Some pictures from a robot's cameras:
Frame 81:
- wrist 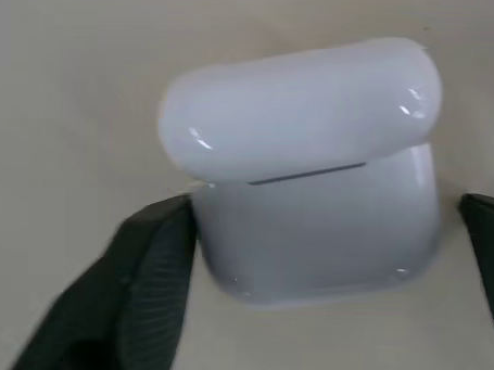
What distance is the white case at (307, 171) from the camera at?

0.078 m

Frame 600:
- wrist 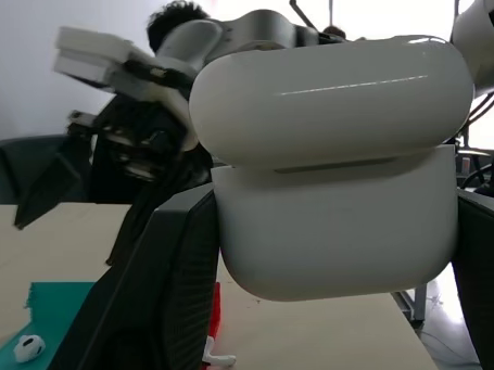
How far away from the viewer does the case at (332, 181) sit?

0.085 m

